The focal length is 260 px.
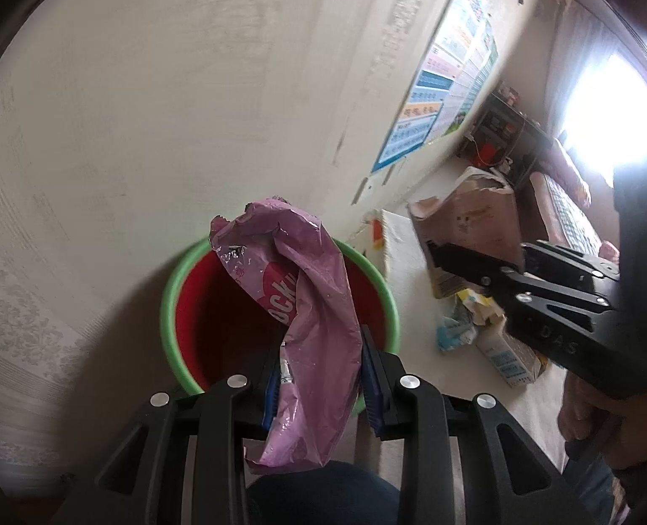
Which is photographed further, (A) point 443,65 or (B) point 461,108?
(B) point 461,108

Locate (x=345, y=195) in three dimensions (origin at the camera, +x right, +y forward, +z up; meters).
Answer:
(0.050, 0.574, 0.152)

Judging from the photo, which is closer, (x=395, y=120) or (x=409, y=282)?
(x=409, y=282)

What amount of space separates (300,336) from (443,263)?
98 millimetres

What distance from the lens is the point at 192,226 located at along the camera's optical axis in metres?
0.246

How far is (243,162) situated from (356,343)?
22.2 cm

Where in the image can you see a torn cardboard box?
(471, 222)

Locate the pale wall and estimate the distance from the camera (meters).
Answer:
[155,113], 0.130 meters

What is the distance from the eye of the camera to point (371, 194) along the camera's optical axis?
73.2cm

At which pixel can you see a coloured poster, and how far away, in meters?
[441,71], 0.471 meters

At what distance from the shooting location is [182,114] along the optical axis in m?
0.150

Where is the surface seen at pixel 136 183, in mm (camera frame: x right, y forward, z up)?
(-145, 156, 62)

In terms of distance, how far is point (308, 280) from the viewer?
0.128 m

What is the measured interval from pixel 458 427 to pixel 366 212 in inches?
31.94

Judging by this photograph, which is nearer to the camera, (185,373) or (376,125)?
(185,373)

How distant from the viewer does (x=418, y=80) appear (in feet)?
1.371

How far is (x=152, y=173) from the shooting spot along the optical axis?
0.538ft

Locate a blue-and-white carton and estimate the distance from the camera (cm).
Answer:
(509, 361), 27.6 cm

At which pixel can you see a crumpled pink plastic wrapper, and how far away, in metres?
[307, 290], 0.124 metres

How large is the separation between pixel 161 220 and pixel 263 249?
14.8 centimetres

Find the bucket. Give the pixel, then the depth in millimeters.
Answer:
[172,307], 211 millimeters

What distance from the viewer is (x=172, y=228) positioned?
22.2 cm

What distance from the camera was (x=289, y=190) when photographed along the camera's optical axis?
0.364m
